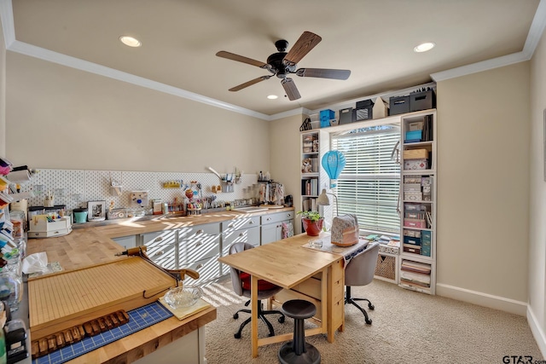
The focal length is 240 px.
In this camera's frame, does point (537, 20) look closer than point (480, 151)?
Yes

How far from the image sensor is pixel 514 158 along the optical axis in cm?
249

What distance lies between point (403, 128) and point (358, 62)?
1101 mm

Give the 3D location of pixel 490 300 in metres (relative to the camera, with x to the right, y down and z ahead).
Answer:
(2.32, 1.26, 2.61)

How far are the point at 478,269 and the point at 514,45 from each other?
2.28 meters

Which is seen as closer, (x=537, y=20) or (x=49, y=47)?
(x=537, y=20)

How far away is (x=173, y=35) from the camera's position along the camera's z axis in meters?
2.13

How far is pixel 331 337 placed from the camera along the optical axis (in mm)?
2047

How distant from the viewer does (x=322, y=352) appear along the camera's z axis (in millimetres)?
1947

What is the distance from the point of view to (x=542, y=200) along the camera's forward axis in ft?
6.68

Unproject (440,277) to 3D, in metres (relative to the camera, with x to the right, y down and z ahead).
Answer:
(1.99, 1.13, 2.90)

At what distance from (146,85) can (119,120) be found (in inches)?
22.5

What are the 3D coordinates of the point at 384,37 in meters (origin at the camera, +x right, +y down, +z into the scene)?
(0.99, -1.28, 2.18)

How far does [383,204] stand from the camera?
12.3 ft

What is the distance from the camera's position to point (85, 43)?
7.39 ft

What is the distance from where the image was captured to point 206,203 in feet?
12.4

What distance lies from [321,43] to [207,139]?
2.23 m

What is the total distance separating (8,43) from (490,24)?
411cm

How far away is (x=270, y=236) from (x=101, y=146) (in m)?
2.59

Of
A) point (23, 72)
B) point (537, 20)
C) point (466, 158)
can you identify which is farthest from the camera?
point (466, 158)

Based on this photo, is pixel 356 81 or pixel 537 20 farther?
pixel 356 81

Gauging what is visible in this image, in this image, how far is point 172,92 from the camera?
334cm

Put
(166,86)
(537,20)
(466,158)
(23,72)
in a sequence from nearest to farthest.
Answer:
(537,20)
(23,72)
(466,158)
(166,86)
